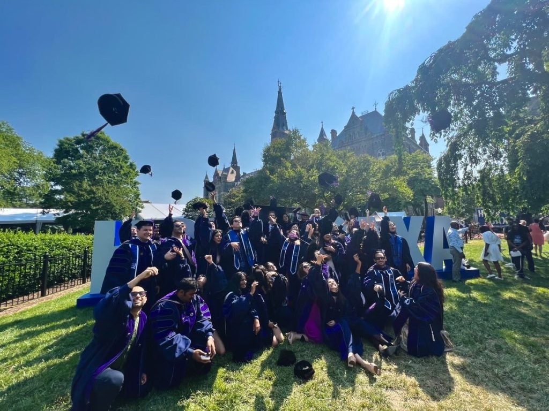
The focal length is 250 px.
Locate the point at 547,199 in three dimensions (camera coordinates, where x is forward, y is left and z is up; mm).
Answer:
(8016, -8704, 179)

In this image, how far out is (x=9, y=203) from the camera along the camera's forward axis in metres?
27.0

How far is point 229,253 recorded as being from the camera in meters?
5.18

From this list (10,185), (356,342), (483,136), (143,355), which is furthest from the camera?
(10,185)

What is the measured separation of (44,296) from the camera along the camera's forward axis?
7.66m

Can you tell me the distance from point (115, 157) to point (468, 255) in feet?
115

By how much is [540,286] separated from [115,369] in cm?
1023

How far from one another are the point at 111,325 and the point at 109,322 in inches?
1.6

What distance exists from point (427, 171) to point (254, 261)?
32357mm

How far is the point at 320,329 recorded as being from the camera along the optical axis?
425cm

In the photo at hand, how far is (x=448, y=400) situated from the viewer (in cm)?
287

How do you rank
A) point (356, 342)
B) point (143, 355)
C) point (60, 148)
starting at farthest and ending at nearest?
1. point (60, 148)
2. point (356, 342)
3. point (143, 355)

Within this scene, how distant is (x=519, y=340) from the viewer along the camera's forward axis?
13.7ft

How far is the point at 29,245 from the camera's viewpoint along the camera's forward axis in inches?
309

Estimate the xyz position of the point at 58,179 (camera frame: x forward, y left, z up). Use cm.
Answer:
(2536, 2181, 262)

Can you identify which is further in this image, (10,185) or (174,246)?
(10,185)

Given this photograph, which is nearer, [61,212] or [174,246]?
[174,246]

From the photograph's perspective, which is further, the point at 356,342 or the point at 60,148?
the point at 60,148

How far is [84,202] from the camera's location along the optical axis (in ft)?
69.6

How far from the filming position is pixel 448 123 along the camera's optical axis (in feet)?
36.4

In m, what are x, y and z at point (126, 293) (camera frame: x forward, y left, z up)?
(2.62, 1.54, -0.92)

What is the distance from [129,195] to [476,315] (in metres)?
32.1

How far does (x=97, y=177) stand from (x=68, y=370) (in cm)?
2879
